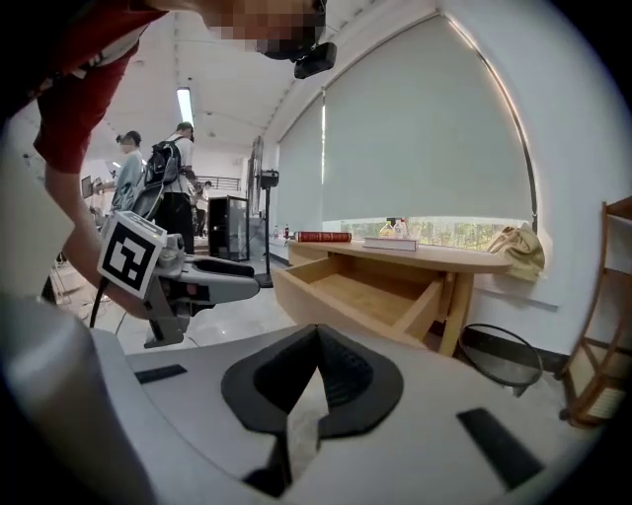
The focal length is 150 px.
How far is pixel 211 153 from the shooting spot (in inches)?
117.05

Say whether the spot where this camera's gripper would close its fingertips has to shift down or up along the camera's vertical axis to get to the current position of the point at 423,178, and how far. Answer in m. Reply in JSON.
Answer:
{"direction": "up", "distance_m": 0.550}

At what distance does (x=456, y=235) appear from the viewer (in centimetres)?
73.8

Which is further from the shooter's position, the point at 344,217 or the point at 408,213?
the point at 344,217

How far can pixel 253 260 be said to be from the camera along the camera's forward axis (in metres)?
2.36

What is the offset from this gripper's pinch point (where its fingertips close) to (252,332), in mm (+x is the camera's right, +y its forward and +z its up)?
(-316, 537, -334)

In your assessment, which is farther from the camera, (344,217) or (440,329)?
(344,217)

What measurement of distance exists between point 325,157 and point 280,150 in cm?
174.7

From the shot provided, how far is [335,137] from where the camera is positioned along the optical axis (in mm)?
1403

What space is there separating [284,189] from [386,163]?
2.03 meters

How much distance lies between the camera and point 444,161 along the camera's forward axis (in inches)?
25.89

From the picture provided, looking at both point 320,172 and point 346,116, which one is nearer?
point 346,116

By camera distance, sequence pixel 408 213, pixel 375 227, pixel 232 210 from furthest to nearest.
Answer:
pixel 232 210 > pixel 375 227 > pixel 408 213

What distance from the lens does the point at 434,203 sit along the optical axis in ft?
2.52

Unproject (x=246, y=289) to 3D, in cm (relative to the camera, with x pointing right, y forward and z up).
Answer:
(-8.3, 15.9, -4.1)

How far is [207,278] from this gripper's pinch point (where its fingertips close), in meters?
0.11

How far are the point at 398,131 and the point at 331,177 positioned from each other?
0.83 metres

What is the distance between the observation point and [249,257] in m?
2.44

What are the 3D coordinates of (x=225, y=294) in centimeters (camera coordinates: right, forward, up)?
(-10.1, 14.4, -4.4)

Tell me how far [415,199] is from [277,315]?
1151mm

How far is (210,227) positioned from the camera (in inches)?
75.38

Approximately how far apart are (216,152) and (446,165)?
453.5 centimetres

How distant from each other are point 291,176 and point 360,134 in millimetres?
1484

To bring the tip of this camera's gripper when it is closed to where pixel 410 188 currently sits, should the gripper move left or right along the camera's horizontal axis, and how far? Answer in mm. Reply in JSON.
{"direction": "right", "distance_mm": 641}

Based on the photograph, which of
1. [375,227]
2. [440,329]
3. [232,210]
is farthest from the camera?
[232,210]

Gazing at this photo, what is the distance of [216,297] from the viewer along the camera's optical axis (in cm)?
13.8

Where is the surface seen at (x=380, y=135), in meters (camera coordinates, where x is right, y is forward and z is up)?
(0.509, 0.978, 0.969)
